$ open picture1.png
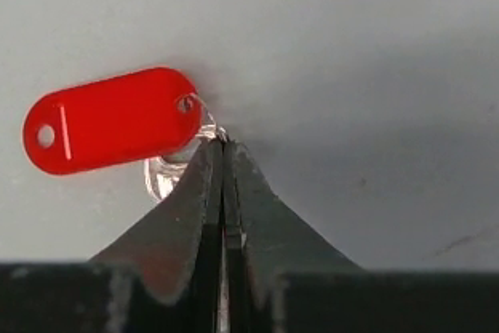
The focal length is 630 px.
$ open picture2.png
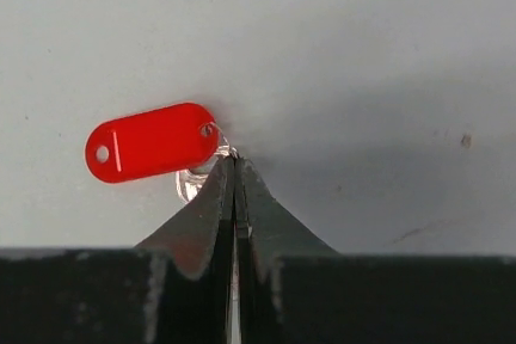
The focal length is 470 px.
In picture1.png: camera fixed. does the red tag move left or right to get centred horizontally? right
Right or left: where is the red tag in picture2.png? left
